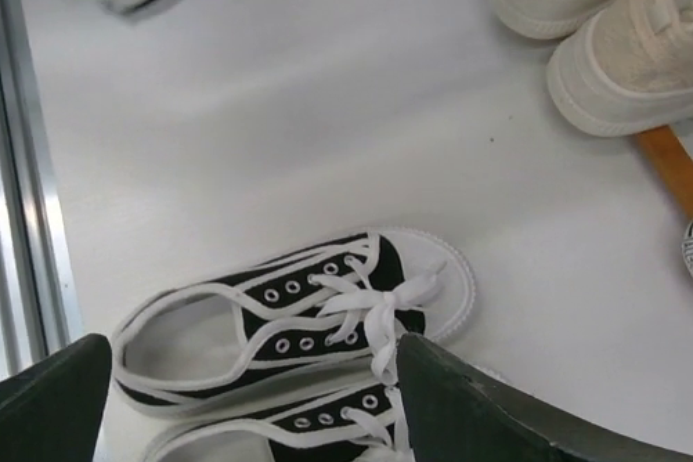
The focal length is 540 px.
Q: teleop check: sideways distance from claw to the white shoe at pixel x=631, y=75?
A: It comes to 22.8 cm to the right.
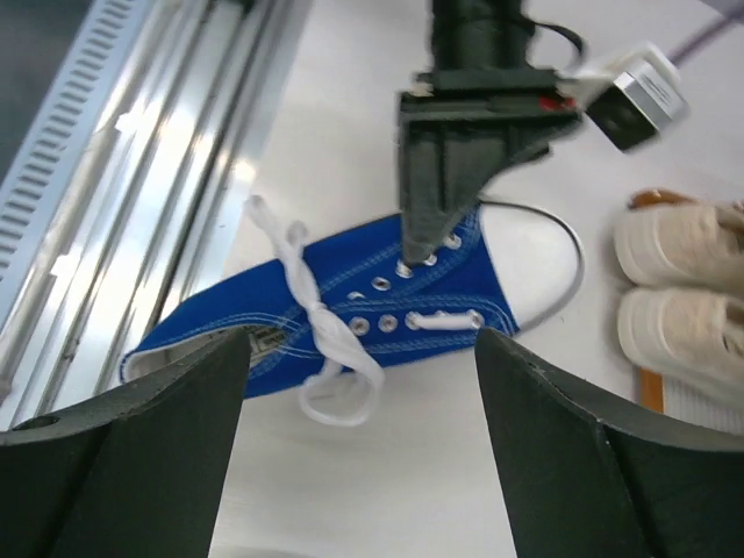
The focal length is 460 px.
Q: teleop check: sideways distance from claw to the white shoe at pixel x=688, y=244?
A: It comes to 29.9 cm to the right.
